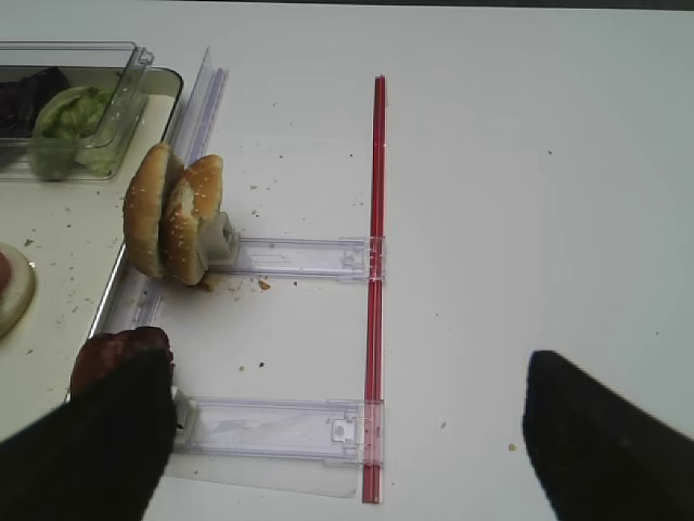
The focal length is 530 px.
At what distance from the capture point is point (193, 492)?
0.312 m

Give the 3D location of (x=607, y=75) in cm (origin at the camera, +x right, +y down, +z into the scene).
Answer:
(26.2, -17.2, 54.4)

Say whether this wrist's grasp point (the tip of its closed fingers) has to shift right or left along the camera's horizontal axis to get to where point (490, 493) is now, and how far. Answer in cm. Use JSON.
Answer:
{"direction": "right", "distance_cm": 8.2}

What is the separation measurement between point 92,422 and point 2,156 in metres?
0.462

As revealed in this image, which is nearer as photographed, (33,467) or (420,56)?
(33,467)

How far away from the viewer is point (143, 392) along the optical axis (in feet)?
0.337

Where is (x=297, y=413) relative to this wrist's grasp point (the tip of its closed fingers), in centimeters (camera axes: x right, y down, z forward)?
(-3.3, 7.5, 21.9)

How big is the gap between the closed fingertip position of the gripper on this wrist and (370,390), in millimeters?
237

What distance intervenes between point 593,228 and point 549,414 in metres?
0.359

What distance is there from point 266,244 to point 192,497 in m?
0.184

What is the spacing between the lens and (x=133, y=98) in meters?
0.483

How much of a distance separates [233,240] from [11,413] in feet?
0.583

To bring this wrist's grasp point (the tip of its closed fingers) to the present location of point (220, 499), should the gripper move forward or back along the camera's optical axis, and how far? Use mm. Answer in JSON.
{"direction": "forward", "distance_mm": 190}

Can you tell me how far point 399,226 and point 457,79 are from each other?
0.664 feet

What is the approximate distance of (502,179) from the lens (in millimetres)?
459

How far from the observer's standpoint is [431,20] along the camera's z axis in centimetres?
60.6

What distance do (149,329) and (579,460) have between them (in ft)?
0.908

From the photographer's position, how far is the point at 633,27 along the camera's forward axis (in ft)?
1.954

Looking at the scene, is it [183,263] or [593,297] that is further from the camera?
[593,297]

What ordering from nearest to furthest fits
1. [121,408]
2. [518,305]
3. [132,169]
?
[121,408]
[518,305]
[132,169]

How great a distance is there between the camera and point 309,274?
0.401 metres

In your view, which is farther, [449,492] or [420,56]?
[420,56]

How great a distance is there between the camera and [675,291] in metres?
0.392

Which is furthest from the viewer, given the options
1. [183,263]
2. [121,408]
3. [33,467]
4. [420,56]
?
[420,56]

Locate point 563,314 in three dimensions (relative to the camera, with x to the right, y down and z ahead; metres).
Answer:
(0.153, 0.050, 0.381)

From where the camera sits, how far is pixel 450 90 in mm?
531

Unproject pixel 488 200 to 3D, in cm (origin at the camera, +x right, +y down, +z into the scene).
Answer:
(11.6, -3.7, 44.5)
